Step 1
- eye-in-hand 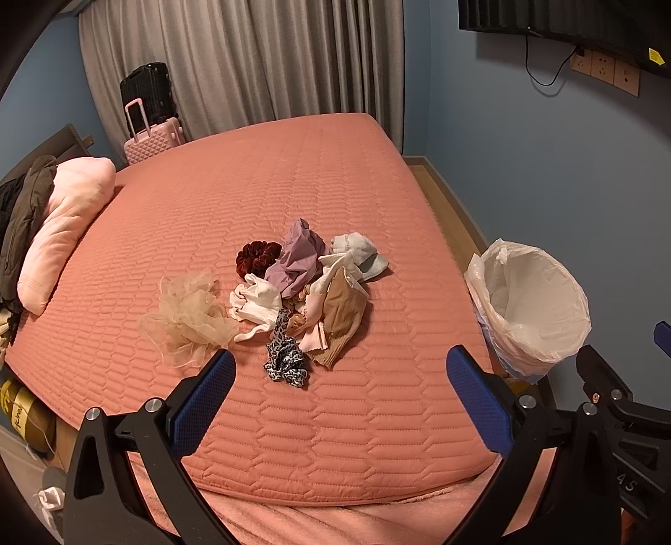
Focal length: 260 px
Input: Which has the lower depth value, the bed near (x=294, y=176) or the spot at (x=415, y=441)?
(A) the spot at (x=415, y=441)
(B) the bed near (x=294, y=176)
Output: (A)
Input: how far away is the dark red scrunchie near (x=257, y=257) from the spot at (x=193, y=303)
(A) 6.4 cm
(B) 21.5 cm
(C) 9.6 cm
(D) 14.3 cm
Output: (D)
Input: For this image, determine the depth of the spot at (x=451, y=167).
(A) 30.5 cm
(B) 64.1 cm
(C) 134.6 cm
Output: (C)
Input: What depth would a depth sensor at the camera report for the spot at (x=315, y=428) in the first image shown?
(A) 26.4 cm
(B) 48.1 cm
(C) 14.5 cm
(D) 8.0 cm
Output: (A)
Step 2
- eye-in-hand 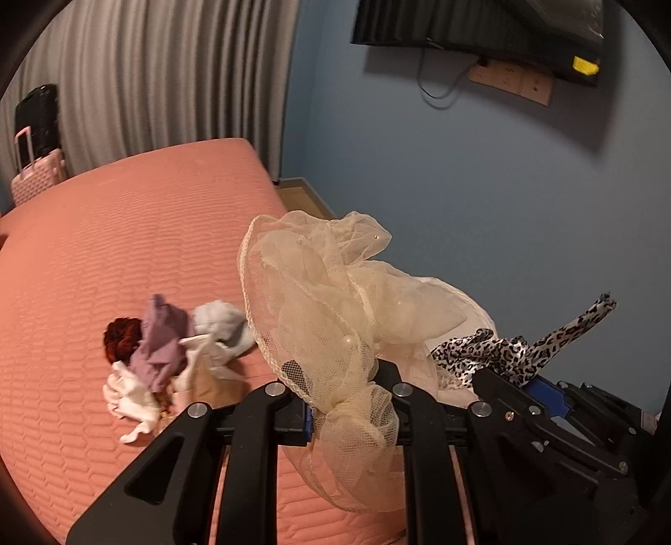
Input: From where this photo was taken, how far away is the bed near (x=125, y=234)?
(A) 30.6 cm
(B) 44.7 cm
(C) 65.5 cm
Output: (B)
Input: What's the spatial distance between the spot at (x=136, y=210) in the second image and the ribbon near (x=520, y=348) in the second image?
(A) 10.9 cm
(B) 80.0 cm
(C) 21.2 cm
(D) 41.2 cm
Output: (B)
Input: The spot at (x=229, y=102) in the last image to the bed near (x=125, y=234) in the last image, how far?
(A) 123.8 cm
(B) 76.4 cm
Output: (A)
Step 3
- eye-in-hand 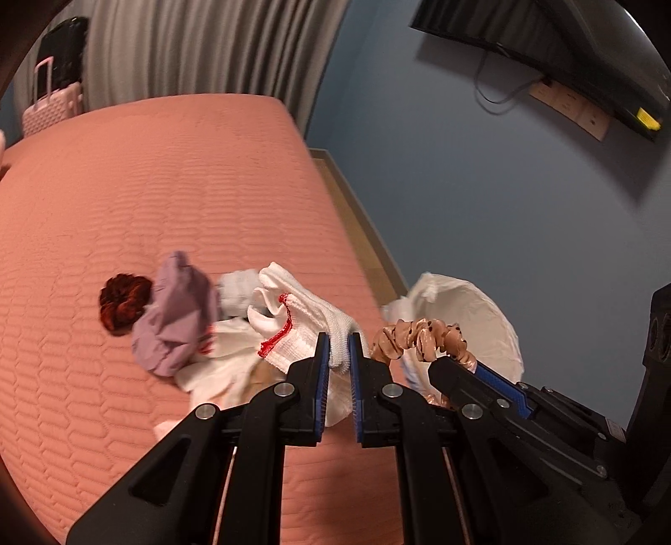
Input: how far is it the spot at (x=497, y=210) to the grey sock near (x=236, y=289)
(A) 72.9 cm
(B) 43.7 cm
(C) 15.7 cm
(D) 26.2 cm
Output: (A)
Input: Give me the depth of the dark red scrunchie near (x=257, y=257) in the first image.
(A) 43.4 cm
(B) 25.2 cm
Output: (A)
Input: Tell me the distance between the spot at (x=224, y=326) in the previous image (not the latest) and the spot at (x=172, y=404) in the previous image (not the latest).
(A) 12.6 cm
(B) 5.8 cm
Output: (A)
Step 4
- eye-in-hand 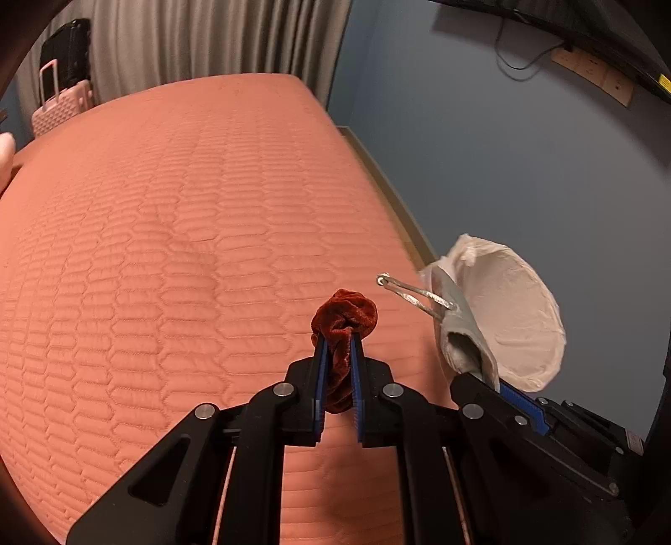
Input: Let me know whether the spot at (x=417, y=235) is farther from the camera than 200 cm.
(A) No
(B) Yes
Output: (A)
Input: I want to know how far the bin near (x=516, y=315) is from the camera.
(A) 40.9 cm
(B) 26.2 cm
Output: (A)
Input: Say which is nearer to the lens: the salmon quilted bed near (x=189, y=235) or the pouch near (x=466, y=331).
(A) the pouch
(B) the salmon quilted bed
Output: (A)
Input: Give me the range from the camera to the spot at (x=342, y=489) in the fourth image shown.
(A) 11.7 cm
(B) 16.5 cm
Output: (B)
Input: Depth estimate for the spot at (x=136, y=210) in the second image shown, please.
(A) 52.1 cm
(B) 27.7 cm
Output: (A)
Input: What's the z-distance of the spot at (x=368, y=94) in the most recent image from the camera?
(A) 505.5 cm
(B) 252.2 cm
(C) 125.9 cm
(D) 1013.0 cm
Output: (C)
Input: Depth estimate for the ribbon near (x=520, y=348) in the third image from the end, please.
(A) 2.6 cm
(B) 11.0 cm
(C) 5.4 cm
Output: (B)
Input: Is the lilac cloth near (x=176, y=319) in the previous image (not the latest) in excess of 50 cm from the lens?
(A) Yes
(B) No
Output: (B)
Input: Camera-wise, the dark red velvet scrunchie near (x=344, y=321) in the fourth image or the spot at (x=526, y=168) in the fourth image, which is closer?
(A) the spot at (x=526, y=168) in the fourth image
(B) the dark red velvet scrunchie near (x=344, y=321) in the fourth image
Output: (B)
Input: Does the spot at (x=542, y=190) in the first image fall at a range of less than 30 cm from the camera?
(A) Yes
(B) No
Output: (B)
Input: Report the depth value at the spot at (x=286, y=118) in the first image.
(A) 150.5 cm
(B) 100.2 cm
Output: (A)
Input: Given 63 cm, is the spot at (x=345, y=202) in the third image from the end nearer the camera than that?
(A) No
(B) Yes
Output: (A)
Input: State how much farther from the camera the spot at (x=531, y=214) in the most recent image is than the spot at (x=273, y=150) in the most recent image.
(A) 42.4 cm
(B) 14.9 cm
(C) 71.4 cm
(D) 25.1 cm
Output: (B)
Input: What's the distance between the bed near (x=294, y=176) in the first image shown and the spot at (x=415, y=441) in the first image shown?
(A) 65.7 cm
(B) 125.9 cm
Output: (A)
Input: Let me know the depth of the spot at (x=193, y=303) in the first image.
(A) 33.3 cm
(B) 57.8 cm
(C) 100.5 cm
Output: (A)
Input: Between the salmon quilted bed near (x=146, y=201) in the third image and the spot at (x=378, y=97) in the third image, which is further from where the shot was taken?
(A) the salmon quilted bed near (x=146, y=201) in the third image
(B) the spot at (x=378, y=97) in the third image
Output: (B)
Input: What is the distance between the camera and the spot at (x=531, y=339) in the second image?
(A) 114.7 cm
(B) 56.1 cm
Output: (B)
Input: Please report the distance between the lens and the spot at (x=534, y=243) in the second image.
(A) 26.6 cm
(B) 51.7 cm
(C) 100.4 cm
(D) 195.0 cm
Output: (B)
